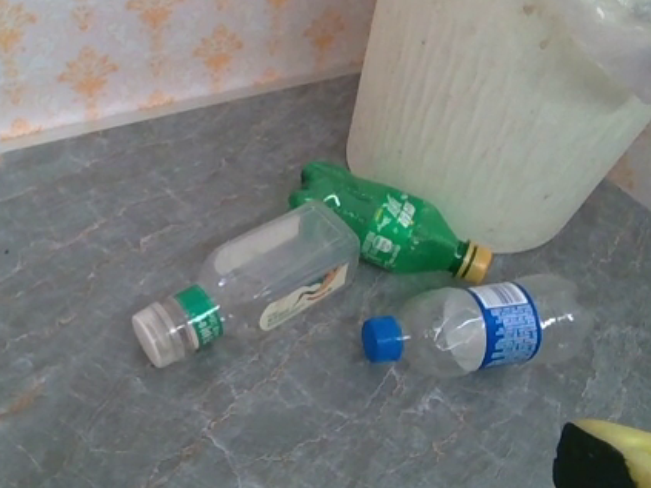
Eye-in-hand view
**Question:** Along the line the hand is pointing, how far ahead of the fingertips does the blue-capped bottle near (450,333) lie (millimeters)?
**Answer:** 260 mm.

**Question:** If the gripper were to line up with the blue cap near (382,333), would it shift left or right?
**Answer:** Right.

**Question:** How far off are the gripper fingertips from the green bottle near (405,237) (millimeters)?
**Answer:** 383 mm.

**Question:** Along the gripper's forward direction, how far do the fingertips have left to the blue cap near (382,333) (millimeters)?
**Answer:** 262 mm.

**Question:** Tell me the sideways offset of the blue-capped bottle near (450,333) relative to the end effector. In millimeters, please.
**Answer:** Right: 128 mm.

